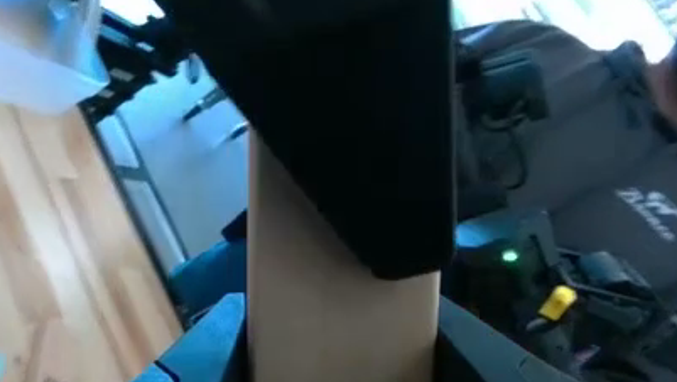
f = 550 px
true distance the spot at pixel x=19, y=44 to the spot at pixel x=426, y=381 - 57.8 cm.
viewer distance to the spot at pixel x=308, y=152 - 6.7 cm.
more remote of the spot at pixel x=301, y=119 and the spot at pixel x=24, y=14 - The spot at pixel x=24, y=14.
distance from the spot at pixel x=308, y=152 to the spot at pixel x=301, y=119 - 0.4 cm.
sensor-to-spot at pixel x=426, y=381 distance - 8.5 cm.
